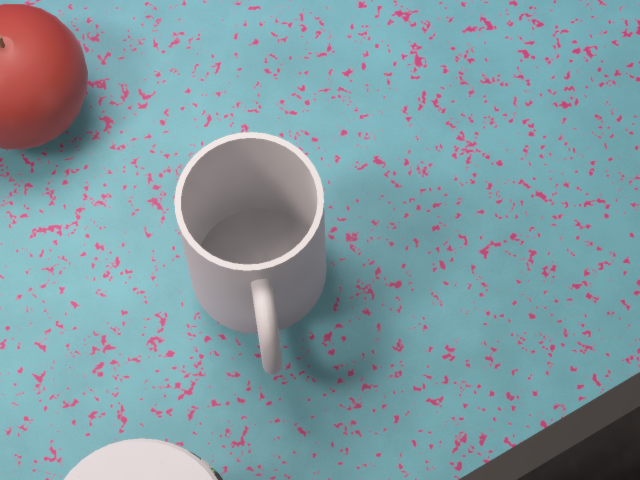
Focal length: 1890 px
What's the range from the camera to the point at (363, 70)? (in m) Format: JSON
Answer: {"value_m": 1.031}
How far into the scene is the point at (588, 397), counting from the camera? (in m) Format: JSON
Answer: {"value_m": 0.962}
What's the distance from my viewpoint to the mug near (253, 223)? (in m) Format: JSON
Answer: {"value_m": 0.996}
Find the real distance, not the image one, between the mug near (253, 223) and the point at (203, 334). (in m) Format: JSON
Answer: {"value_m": 0.065}
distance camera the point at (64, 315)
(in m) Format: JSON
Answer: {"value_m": 0.983}
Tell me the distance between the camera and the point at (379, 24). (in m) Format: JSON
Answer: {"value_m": 1.041}
